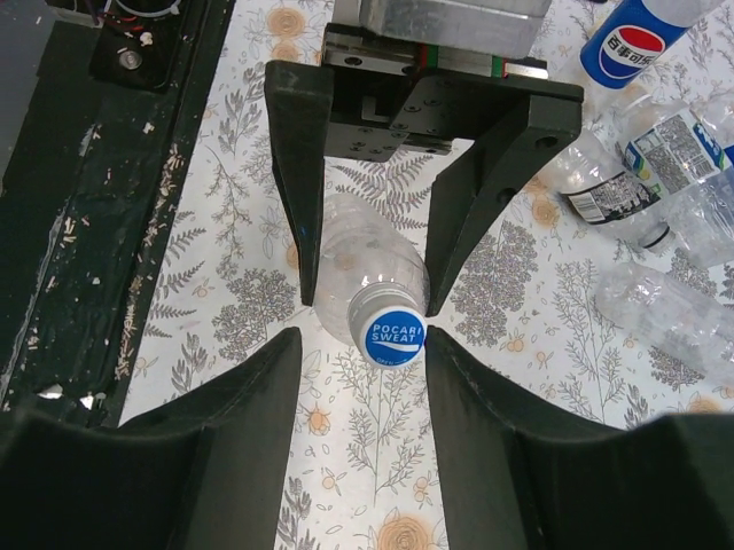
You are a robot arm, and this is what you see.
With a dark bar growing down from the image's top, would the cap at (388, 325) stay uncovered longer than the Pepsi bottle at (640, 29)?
yes
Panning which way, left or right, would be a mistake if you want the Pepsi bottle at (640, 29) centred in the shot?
left
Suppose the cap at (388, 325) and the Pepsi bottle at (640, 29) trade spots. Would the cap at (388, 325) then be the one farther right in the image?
yes
